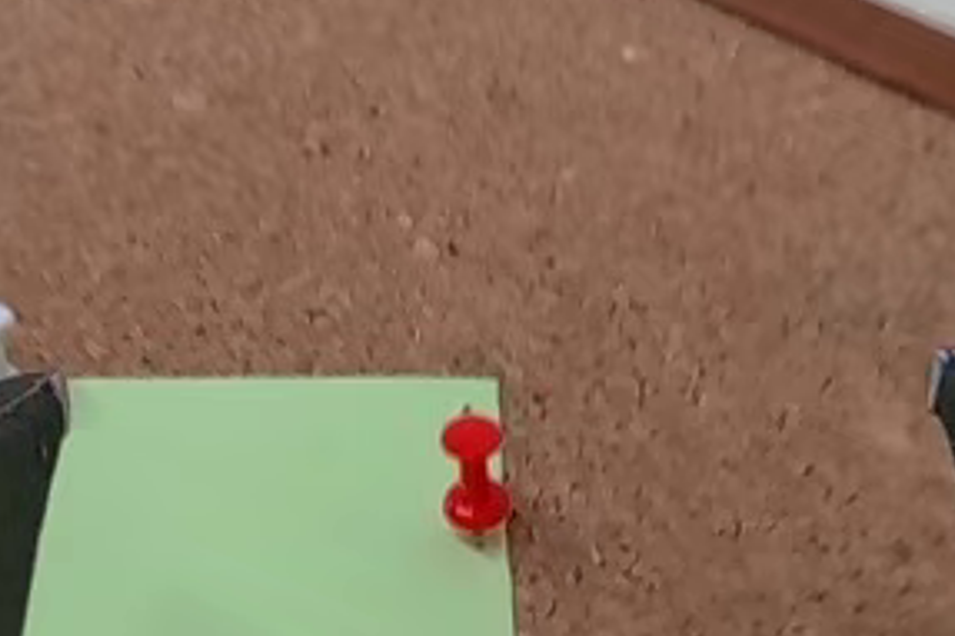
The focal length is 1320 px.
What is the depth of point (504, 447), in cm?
16.3
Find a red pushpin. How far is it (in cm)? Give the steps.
Pixel: (474, 474)
Edges: (477, 414), (477, 537)
Size in the image = 537 - 414 = 123 px
True size: about 1.5 cm
Distance from the camera = focal length * true size / size in the image = 1320 * 1.5 / 123 = 16.1 cm
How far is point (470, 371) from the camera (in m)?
0.17
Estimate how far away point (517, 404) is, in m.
0.17
